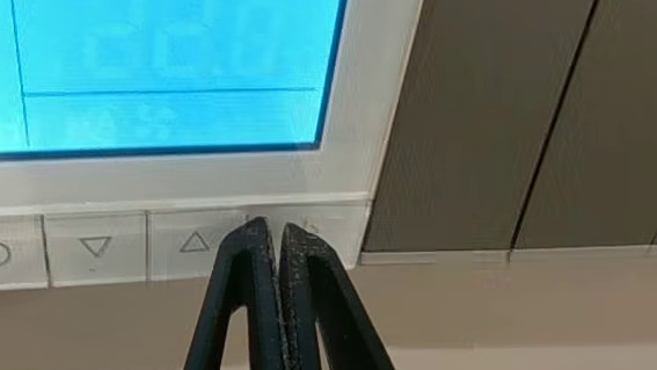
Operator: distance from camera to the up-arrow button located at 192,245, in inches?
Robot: ~4.8 in
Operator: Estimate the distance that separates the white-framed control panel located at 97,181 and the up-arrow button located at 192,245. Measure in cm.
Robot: ~2.0 cm
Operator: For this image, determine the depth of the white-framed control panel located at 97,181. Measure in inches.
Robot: ~4.4 in
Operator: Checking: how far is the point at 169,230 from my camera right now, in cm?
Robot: ~11.9 cm
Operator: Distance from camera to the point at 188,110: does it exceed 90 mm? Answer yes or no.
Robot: yes
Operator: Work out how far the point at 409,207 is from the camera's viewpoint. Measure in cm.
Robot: ~13.1 cm
